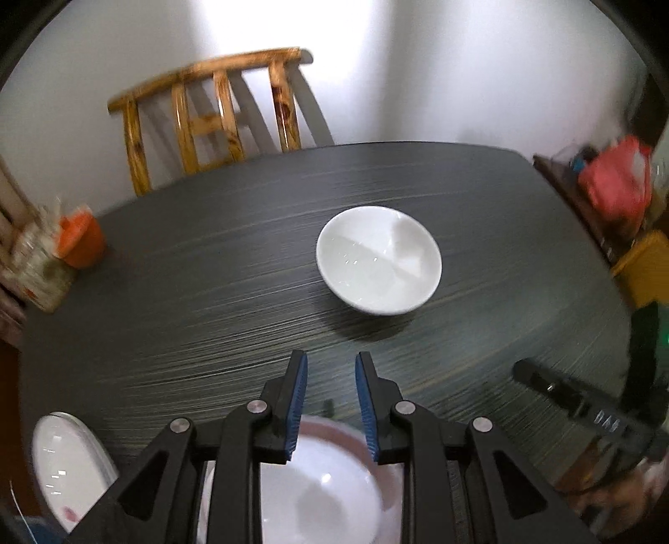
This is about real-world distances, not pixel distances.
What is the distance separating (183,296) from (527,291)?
16.24 inches

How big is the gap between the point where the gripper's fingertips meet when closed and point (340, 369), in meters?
0.091

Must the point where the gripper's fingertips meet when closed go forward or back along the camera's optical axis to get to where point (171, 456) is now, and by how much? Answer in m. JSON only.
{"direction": "back", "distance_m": 0.082}

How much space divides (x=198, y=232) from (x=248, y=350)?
6.55 inches

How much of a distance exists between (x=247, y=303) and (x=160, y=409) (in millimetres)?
139

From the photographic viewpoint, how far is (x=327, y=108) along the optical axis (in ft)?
1.527

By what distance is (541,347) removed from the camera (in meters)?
0.224

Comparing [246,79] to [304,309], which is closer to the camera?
[304,309]

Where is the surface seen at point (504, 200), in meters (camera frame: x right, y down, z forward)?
(0.297, -0.151, 0.343)

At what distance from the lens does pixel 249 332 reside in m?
0.227

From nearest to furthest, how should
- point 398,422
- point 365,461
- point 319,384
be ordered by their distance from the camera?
point 398,422, point 365,461, point 319,384

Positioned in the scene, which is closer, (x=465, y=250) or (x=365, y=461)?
(x=365, y=461)

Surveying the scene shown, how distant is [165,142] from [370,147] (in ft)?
1.464

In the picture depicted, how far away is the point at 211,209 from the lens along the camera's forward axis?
304mm

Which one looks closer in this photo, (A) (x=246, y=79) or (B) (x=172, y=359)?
(B) (x=172, y=359)

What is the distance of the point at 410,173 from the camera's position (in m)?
0.349

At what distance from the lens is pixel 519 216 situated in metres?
0.327

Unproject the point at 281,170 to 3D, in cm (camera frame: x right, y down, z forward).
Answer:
(-7.1, -17.2, 34.1)

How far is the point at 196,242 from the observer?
0.277m

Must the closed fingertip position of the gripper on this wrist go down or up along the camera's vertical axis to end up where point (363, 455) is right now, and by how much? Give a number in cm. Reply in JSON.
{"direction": "down", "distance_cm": 6.3}

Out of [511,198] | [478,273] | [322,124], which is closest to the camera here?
[478,273]

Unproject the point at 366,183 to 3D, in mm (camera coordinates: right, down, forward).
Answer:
(50, -146, 332)

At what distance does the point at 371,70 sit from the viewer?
1.282 ft

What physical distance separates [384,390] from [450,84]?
0.690 m

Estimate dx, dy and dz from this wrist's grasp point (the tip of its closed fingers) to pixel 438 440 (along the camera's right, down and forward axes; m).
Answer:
(0.031, 0.008, -0.072)

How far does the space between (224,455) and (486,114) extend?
0.841m

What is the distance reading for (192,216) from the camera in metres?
0.297
